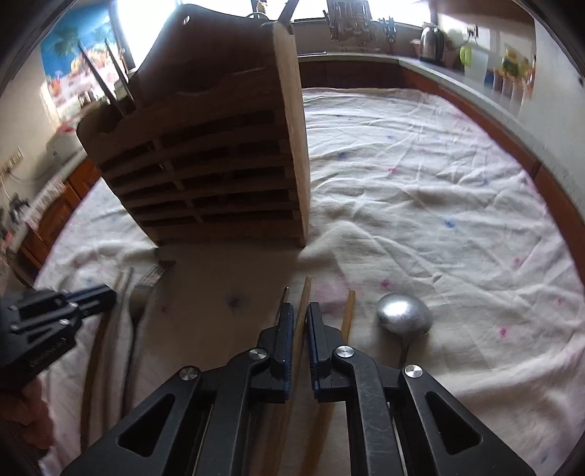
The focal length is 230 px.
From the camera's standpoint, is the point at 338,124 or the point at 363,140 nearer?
the point at 363,140

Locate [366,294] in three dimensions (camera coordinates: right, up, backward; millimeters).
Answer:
(42, -26, -129)

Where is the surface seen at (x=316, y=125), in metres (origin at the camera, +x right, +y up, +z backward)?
(0.027, 0.176, -0.279)

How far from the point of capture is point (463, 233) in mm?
142

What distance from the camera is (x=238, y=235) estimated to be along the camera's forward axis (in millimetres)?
157

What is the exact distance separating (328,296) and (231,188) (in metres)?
0.09

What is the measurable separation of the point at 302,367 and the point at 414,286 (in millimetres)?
83

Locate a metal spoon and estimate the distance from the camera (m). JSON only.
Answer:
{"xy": [404, 314], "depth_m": 0.114}

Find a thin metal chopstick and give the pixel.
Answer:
(284,298)

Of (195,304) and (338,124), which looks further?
(338,124)

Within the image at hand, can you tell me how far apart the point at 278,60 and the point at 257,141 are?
0.135 ft

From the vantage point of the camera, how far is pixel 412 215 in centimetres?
15.9

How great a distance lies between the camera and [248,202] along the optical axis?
0.427 feet

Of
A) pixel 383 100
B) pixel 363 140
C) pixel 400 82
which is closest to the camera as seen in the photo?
pixel 363 140

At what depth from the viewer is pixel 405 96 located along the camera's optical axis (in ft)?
1.04

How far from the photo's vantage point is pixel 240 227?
0.15 m

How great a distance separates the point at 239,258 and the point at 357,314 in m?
0.09

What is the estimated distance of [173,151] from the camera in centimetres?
10.1

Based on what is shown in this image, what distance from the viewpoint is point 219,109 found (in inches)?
3.25
